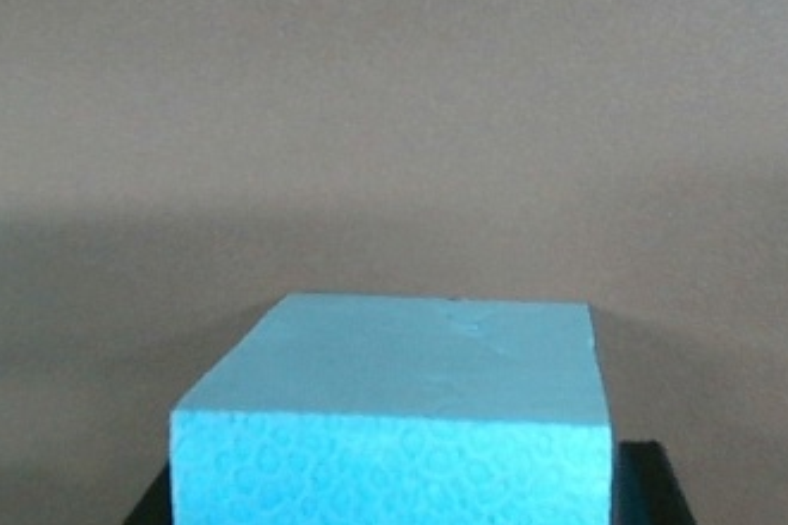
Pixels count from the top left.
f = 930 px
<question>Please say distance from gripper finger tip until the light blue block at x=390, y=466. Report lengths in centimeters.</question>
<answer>Distance is 4.8 centimeters.</answer>
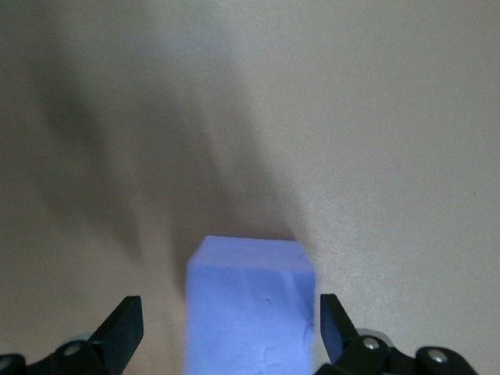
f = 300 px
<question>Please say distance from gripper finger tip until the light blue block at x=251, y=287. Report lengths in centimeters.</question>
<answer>Distance is 3.4 centimeters.</answer>
